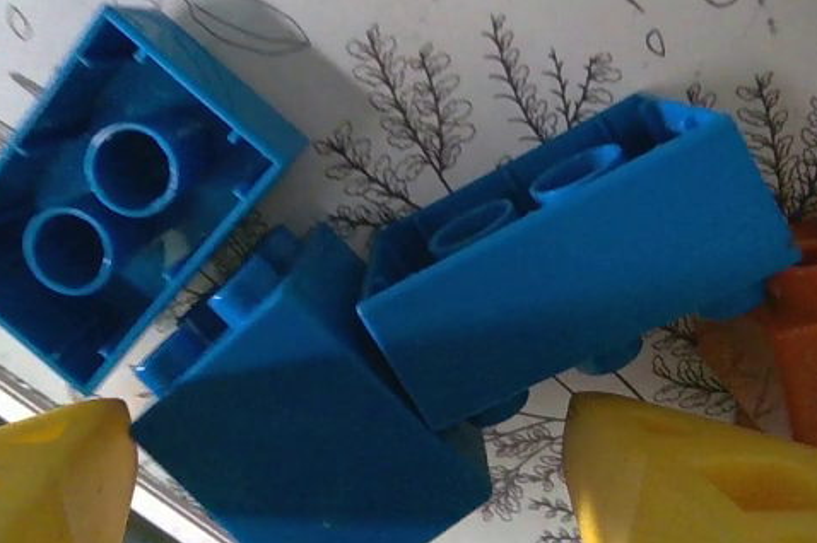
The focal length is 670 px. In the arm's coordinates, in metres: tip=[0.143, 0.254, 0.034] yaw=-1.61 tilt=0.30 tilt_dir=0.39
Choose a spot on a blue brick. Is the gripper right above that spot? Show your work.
Blue brick: pixel (94, 163)
Going straight down, the gripper lands at: (350, 429)
Gap right in the image ≈ -0.035 m
Gap up in the image ≈ 0.038 m
Image right, in the arm's axes = (cos(yaw), sin(yaw)) = (cos(-1.61), sin(-1.61)) = (-0.039, -0.999)
Image up, in the arm's axes = (-sin(yaw), cos(yaw)) = (0.999, -0.039)
Move = gap right · image right + gap up · image up = -0.035 · (-0.039, -0.999) + 0.038 · (0.999, -0.039) = (0.039, 0.033) m
Goal = tip + move = (0.143, 0.254) + (0.039, 0.033) = (0.182, 0.287) m
Length of the move = √(0.039² + 0.033²) = 0.051 m
Lined up (within 0.02 m)? 0.051 ≥ 0.02, so no
